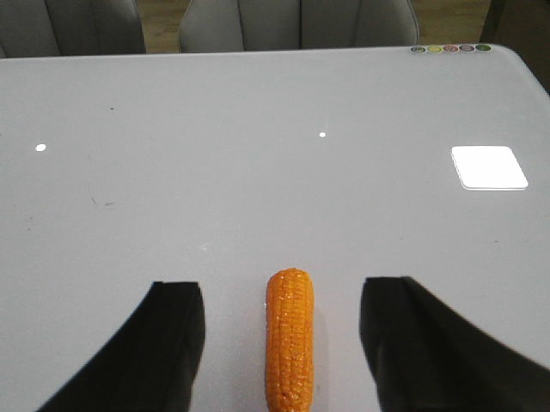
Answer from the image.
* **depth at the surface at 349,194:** 51.9 centimeters.
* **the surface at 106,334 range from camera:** 40.3 centimeters.
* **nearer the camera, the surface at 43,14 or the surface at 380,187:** The surface at 380,187.
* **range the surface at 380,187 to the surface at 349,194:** 4.1 centimeters.
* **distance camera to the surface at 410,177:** 53.6 centimeters.
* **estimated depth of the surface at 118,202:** 52.8 centimeters.
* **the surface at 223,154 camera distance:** 58.5 centimeters.
